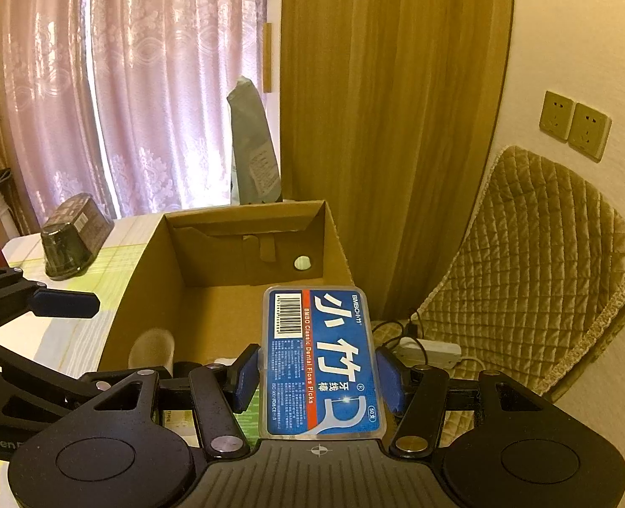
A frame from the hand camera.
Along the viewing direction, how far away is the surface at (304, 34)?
47.3 cm

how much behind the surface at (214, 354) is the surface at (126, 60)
66.6 cm

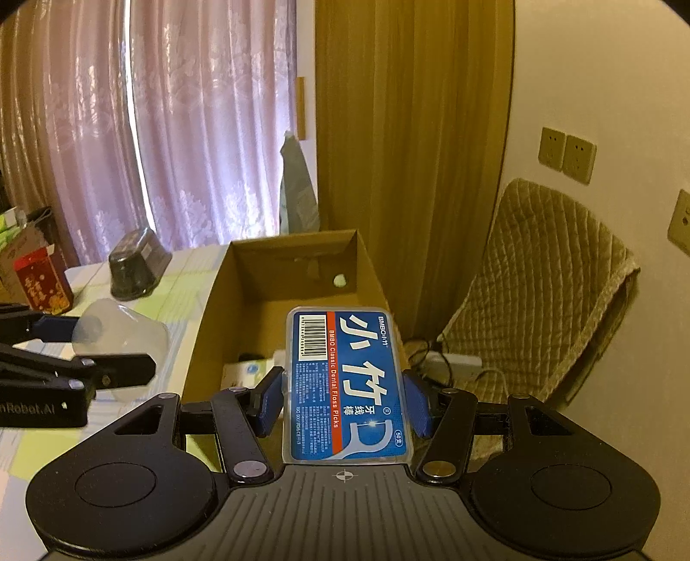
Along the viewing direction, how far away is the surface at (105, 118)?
106.4 cm

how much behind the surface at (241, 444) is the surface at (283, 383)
5.8 cm

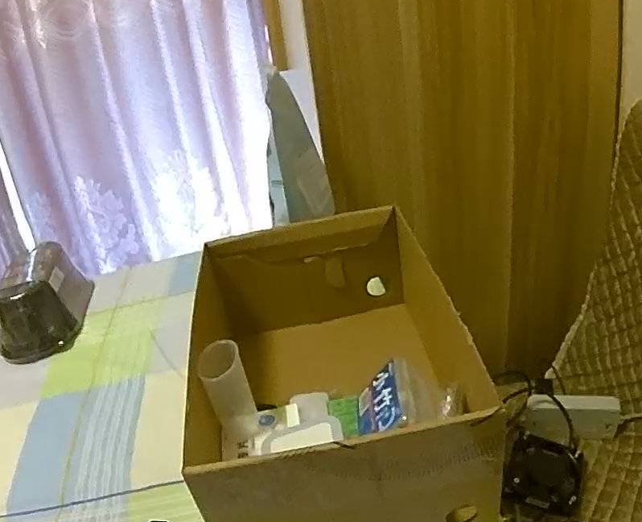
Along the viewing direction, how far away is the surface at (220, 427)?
50.2 cm

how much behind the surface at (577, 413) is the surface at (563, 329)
25.8 cm

